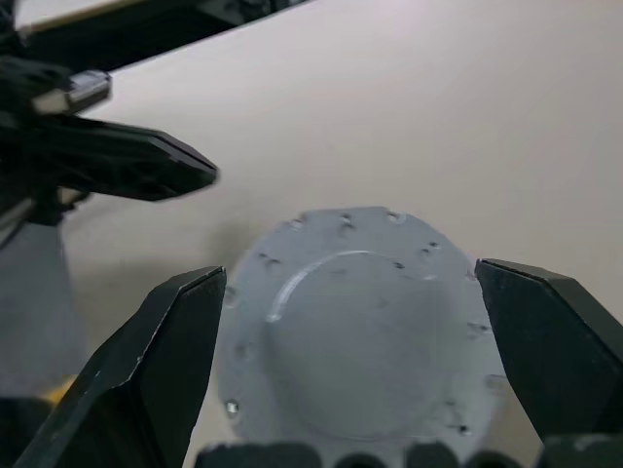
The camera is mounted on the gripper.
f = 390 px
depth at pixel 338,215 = 119 millimetres
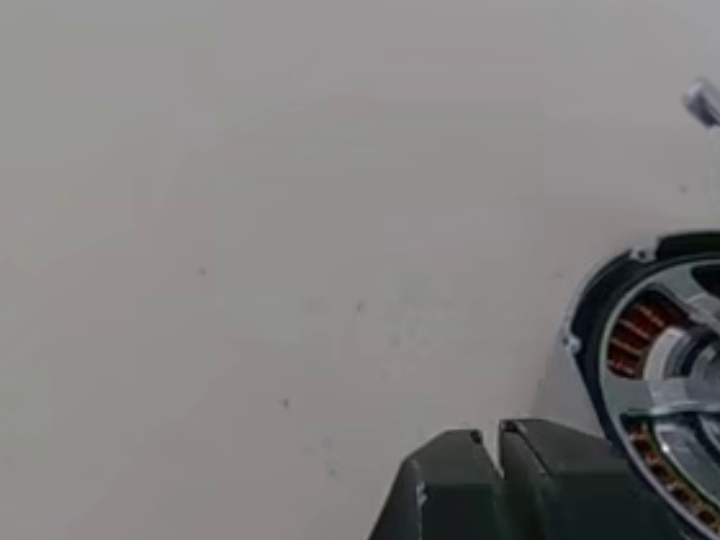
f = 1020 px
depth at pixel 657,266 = 188 millimetres
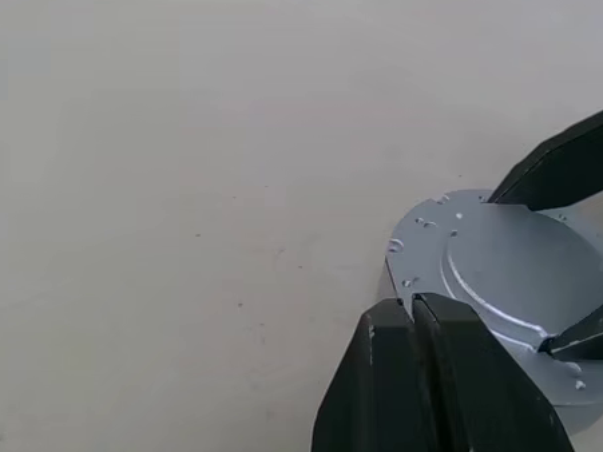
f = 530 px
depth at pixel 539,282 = 160 millimetres
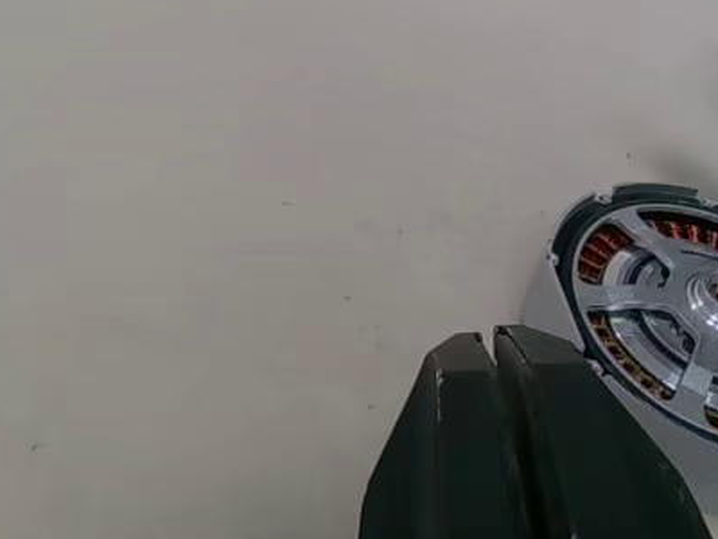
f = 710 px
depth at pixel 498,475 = 67 millimetres
